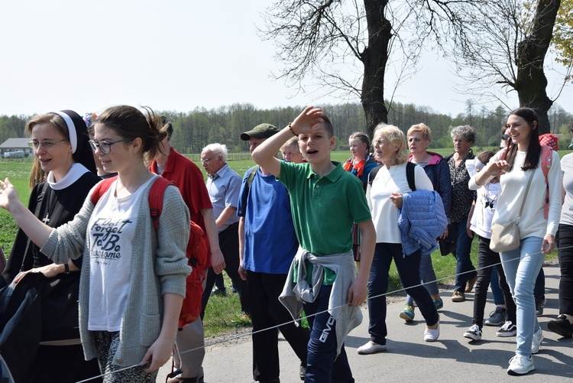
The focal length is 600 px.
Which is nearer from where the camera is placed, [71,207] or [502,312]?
[71,207]

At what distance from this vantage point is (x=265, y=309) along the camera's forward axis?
4.61 meters

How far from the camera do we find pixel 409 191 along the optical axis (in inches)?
222

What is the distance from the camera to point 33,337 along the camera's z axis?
2.95 meters

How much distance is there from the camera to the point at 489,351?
215 inches

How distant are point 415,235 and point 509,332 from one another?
150 cm

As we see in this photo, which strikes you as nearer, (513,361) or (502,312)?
(513,361)

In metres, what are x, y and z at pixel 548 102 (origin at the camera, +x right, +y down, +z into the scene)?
(6.44, -2.17, 14.80)

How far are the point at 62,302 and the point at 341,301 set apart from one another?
5.22ft

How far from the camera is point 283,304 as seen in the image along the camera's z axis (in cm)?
405

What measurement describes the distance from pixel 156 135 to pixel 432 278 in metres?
4.94

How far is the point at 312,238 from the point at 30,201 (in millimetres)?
1668

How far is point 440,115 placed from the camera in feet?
62.3

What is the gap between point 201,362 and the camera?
4512mm

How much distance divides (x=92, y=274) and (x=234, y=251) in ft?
14.7

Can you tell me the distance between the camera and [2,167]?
55.9 m

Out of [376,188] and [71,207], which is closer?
[71,207]

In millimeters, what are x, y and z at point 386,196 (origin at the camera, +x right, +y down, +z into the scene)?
(943, 43, 5707)

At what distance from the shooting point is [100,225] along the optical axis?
2777mm

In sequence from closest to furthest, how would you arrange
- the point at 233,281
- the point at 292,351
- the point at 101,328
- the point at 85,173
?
the point at 101,328
the point at 85,173
the point at 292,351
the point at 233,281

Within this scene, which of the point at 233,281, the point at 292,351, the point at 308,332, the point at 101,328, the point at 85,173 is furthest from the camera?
the point at 233,281

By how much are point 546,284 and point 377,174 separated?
3759mm

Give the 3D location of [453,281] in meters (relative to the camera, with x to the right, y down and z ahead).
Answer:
(2.35, 1.27, 8.49)
